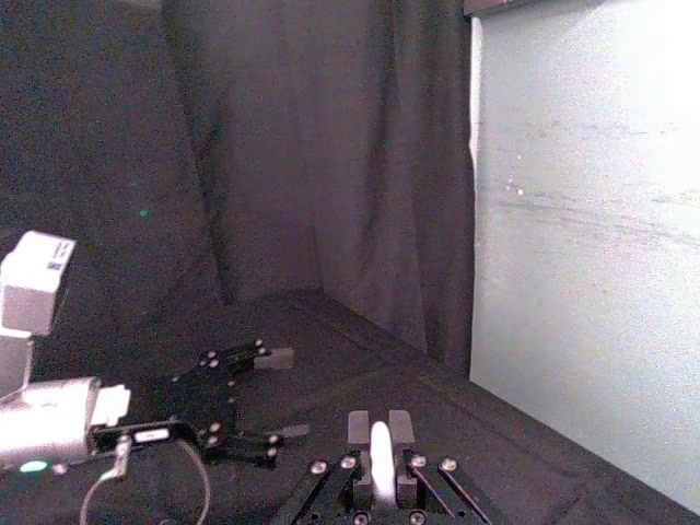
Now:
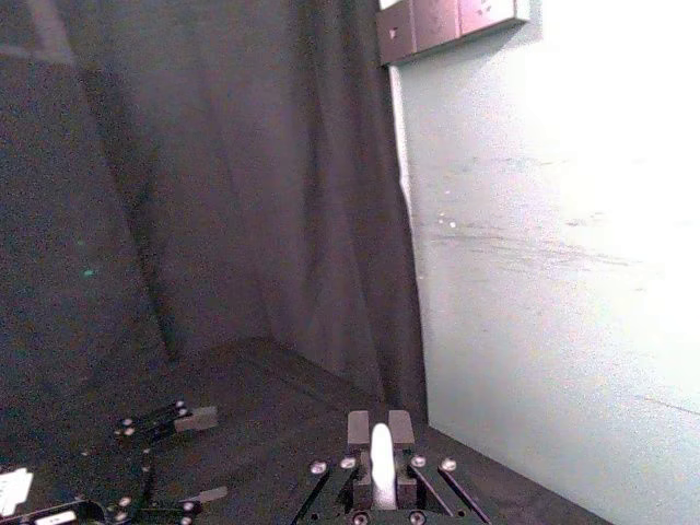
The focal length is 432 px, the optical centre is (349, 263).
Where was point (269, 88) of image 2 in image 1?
[344, 33]
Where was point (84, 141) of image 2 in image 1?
[160, 77]
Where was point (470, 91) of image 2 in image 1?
[561, 48]
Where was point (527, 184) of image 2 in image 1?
[612, 154]
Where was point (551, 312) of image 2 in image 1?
[618, 291]
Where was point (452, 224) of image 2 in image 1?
[520, 191]
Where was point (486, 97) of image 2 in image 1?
[578, 56]
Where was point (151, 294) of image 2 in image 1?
[212, 236]
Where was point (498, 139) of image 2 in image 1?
[585, 103]
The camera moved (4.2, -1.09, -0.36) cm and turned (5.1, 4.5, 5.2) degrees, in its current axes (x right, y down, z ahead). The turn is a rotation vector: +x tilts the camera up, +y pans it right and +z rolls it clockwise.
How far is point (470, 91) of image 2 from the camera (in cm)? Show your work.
Same point in image 1: (561, 48)
Lens distortion: small
With the camera's turn undone = (561, 48) rotated by (-5.1, -4.5, -5.2) degrees = (496, 85)
Parallax in x = 496 - 470 = 26 px
Pixels from centre = 496 - 349 = 147 px
Depth = (focal length * move right - pixels from centre * move ahead) / parallax = (432 * 4.2 - 147 * (-0.36)) / 26 = (1814.4 - (-52.92)) / 26 = 1867.32 / 26 = 71.8 cm
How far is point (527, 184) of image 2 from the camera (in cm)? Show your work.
Same point in image 1: (612, 154)
Lens distortion: small
With the camera's turn undone = (612, 154) rotated by (-5.1, -4.5, -5.2) degrees = (555, 177)
Parallax in x = 555 - 527 = 28 px
Pixels from centre = 555 - 349 = 206 px
Depth = (focal length * move right - pixels from centre * move ahead) / parallax = (432 * 4.2 - 206 * (-0.36)) / 28 = (1814.4 - (-74.16)) / 28 = 1888.56 / 28 = 67.4 cm
